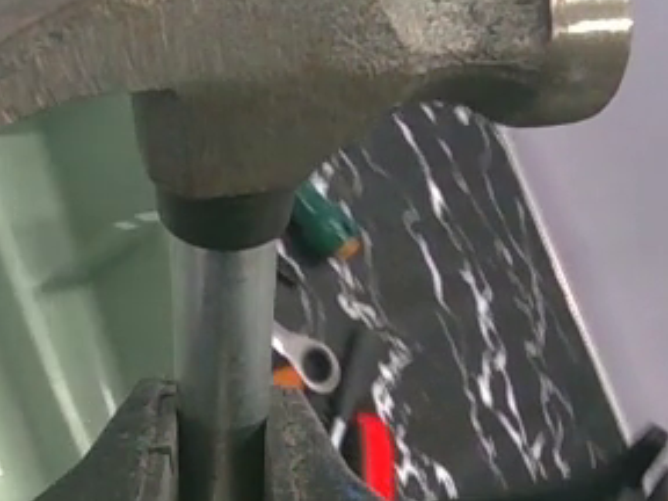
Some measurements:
* **Euclidean distance the surface at (441, 441) to the surface at (281, 138):** 26 inches
* **farther from viewpoint the surface at (230, 270) vs the surface at (330, 284):** The surface at (330, 284)
* **the surface at (209, 5) → the surface at (230, 270) length:** 1 inch
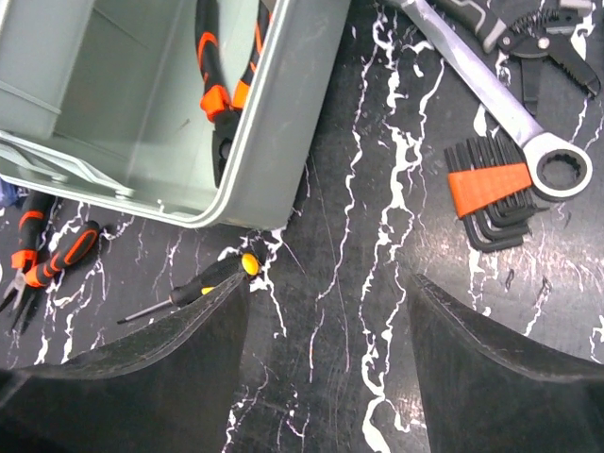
* **Euclidean distance the surface at (270, 205) to the surface at (575, 252):** 8 inches
* **farther from viewpoint the surface at (270, 205) vs the surface at (233, 167):** The surface at (270, 205)
* **the surface at (233, 167) → the surface at (540, 113) length:** 8 inches
